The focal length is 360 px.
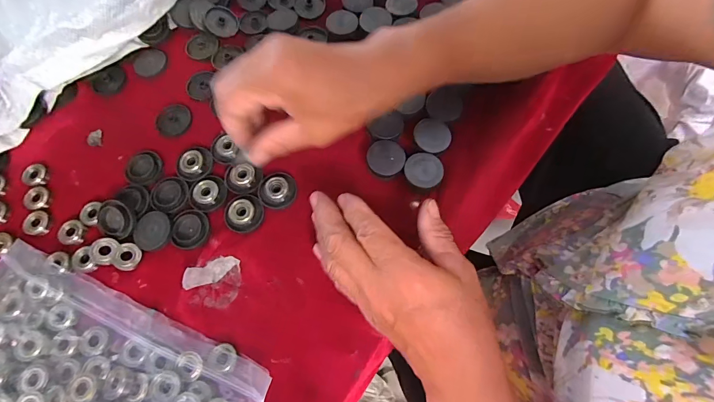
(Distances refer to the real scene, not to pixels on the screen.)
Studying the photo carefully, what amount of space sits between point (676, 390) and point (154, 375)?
0.318 m

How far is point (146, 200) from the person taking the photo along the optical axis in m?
0.310

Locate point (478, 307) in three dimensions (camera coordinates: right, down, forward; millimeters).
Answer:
(76, 67, 222)

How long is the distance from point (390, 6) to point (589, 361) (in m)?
0.352

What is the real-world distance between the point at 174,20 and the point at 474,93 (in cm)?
31.7

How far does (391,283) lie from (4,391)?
28.3cm

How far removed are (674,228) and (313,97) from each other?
9.33 inches

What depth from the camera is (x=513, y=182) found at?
0.392 m

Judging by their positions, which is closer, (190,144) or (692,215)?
(692,215)

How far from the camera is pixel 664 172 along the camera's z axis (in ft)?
0.855

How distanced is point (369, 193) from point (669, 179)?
0.708ft

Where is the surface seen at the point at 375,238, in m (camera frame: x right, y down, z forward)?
(0.012, 0.025, 0.232)

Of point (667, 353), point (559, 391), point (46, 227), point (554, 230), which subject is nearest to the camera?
point (667, 353)

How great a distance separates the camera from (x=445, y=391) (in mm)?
218

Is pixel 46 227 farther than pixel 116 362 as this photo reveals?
Yes

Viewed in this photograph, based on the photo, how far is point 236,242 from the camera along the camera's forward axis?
0.300 meters

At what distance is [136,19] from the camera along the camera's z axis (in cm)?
33.9

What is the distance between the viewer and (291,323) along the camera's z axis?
0.905 ft

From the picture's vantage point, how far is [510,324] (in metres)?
0.336

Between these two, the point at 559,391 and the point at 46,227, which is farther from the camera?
the point at 46,227

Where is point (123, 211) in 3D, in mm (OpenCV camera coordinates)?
(-198, 9, 301)

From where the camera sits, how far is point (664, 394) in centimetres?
18.3

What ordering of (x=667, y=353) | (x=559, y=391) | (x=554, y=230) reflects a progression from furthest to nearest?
(x=554, y=230) → (x=559, y=391) → (x=667, y=353)
